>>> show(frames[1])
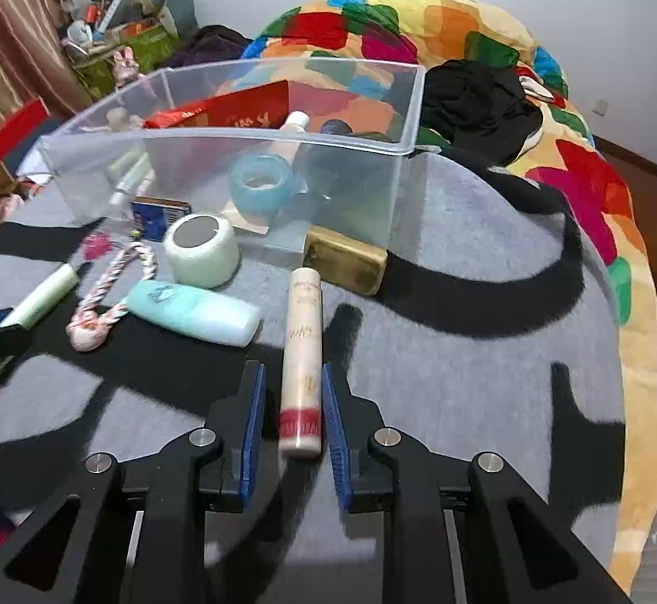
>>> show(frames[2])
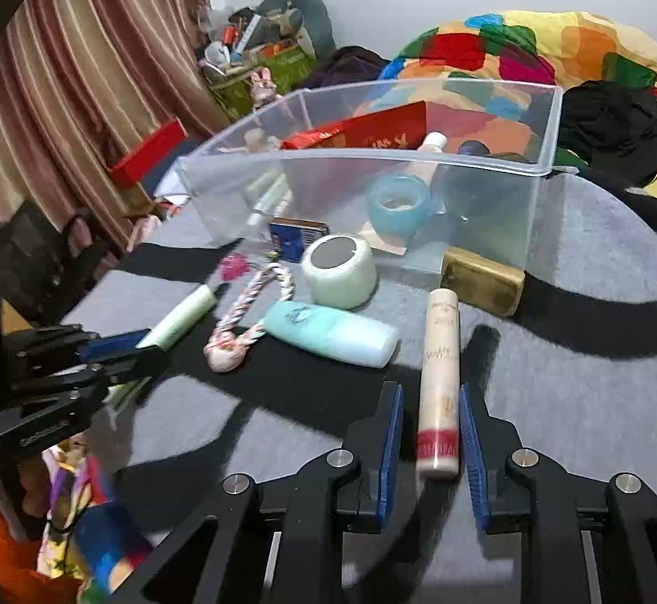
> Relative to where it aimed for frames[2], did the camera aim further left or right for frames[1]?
right
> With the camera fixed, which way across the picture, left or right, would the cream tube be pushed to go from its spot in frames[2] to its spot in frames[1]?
left
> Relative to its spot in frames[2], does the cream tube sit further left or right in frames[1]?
left
